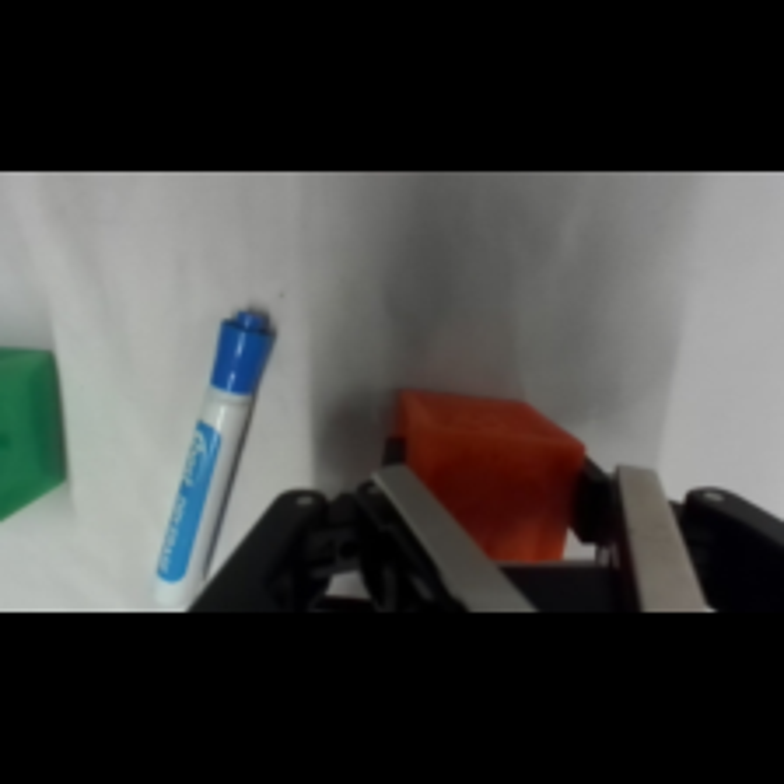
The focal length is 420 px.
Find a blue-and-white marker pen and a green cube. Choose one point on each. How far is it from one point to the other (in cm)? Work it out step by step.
Blue-and-white marker pen: pixel (246, 341), depth ≈ 14.9 cm
Green cube: pixel (29, 418), depth ≈ 15.3 cm
Gap across the image ≈ 8.4 cm
Depth gap = 15.3 - 14.9 = 0.4 cm
Distance = √(gap across the image² + depth gap²) = √(8.4² + 0.4²) = 8.4 cm
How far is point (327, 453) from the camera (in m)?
0.173
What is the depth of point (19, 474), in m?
0.150
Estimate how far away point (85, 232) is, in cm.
15.2
